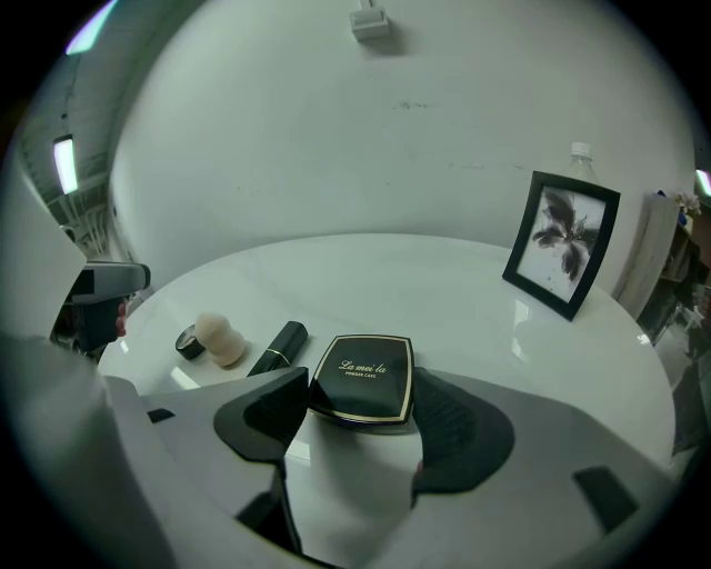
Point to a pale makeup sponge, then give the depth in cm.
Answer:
(223,338), 13.0 cm

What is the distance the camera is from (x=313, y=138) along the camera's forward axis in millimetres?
354

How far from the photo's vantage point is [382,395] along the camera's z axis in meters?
0.08

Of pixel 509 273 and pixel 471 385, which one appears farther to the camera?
pixel 509 273

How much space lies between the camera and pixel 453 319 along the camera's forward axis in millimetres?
162

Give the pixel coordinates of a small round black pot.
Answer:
[189, 342]

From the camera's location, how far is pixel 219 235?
0.60 metres

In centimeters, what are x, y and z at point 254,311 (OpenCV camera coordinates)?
(-14.8, 3.4, 21.1)

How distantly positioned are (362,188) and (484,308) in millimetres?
395

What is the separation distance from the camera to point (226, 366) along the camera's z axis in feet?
0.44

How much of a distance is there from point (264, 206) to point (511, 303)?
671 millimetres

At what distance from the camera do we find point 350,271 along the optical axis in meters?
0.27

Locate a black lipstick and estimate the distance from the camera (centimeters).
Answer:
(278, 347), 13.2 centimeters

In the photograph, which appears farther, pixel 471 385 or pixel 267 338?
pixel 267 338

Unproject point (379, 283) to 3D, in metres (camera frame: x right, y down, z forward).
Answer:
(0.025, -0.005, 0.235)

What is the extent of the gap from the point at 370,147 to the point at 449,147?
0.19m

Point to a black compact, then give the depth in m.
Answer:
(364, 377), 0.092 m

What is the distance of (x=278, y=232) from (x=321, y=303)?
451mm

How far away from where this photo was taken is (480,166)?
304 mm

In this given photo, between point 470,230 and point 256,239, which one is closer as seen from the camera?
point 470,230

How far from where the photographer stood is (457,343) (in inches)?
5.40
